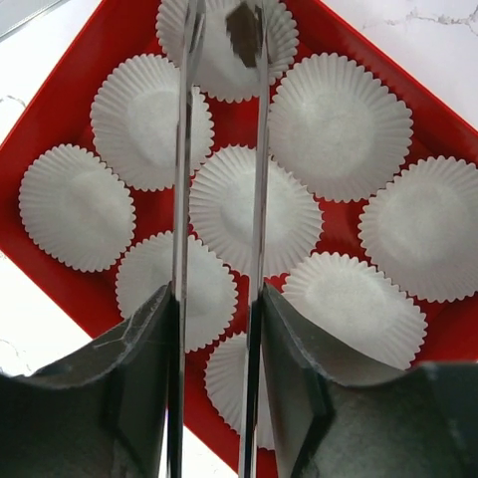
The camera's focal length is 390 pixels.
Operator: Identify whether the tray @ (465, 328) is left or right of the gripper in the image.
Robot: right
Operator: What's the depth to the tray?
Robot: 0.195 m
